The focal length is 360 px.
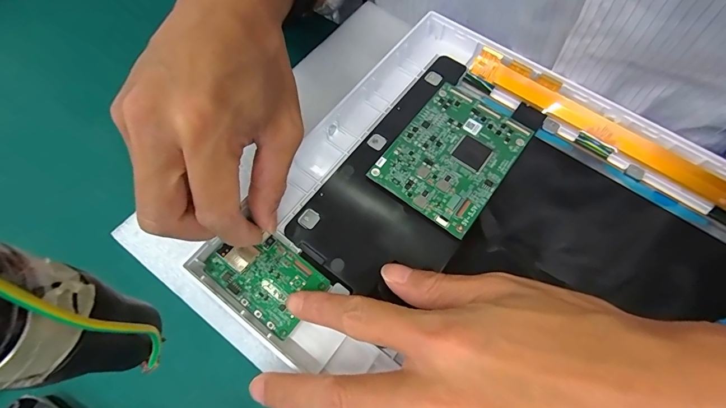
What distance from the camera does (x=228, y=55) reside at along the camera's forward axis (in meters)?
0.15

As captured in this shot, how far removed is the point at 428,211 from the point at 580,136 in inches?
4.92

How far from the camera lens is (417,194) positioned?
22.2cm

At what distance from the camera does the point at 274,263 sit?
0.21 m

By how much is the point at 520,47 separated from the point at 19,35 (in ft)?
1.66

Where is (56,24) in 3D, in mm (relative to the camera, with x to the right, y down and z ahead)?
(-349, -205, 415)

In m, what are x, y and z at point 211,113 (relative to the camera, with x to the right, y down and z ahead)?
(-0.059, -0.035, 0.142)

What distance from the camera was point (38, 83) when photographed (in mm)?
442

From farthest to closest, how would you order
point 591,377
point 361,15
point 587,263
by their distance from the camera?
point 587,263
point 361,15
point 591,377

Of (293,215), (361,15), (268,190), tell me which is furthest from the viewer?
(361,15)

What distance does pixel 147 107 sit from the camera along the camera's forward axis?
142 millimetres

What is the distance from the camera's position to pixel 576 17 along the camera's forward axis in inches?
8.36

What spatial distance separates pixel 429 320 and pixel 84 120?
57.2 centimetres

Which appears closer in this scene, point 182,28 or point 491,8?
point 182,28

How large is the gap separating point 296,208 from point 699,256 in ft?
0.98

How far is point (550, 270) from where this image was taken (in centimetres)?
45.0

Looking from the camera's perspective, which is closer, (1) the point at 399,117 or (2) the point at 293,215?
(2) the point at 293,215

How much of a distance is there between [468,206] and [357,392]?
0.12 meters

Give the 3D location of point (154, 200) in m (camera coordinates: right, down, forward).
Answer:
(-0.088, -0.001, 0.153)

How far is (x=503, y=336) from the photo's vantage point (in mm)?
136

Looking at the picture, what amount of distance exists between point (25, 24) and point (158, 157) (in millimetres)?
409

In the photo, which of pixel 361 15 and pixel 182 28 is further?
pixel 361 15

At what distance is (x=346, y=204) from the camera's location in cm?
22.5
